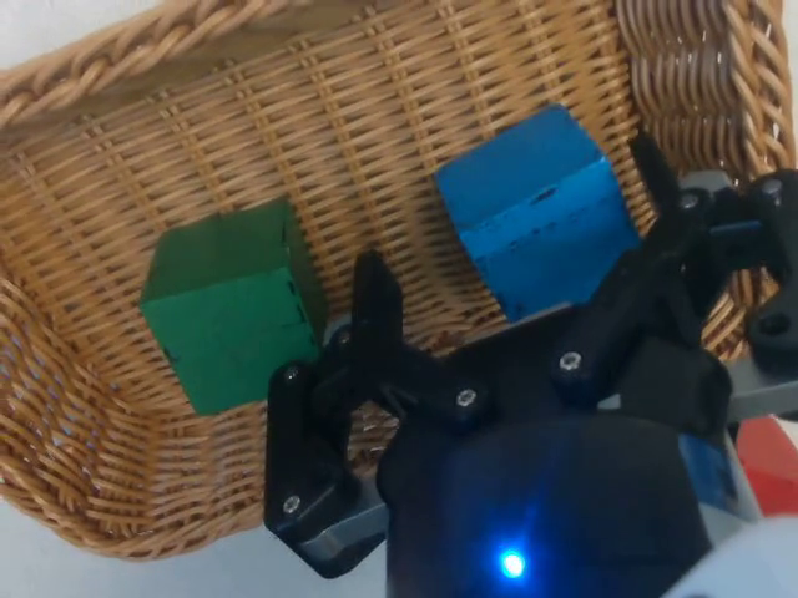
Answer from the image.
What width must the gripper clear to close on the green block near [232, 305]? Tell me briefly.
Close to 6.4 cm.
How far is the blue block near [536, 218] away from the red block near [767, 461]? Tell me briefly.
Looks like 18.3 cm.
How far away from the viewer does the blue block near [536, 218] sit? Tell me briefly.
Approximately 23.7 cm.
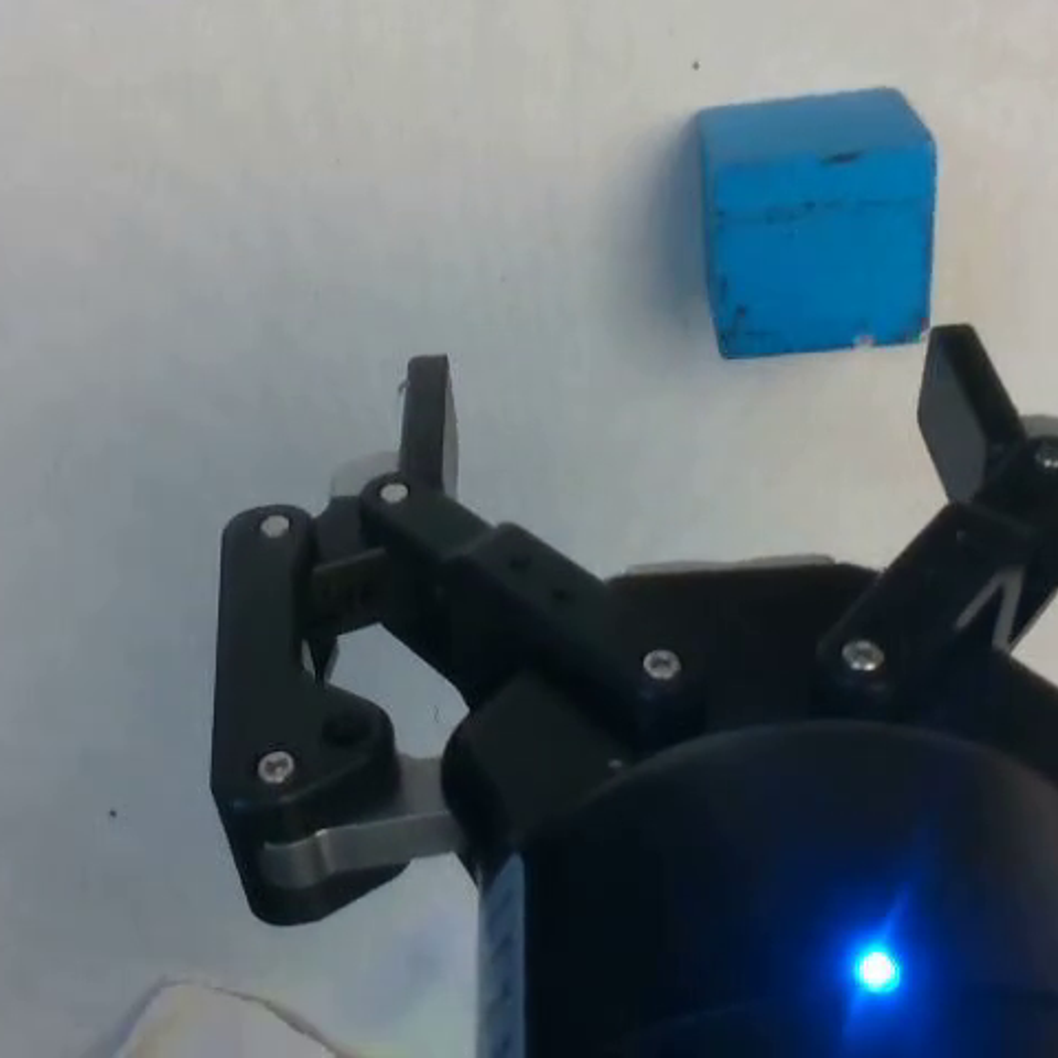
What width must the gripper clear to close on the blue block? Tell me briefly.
Close to 5.1 cm.
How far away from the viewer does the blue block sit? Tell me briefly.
Approximately 30.8 cm.
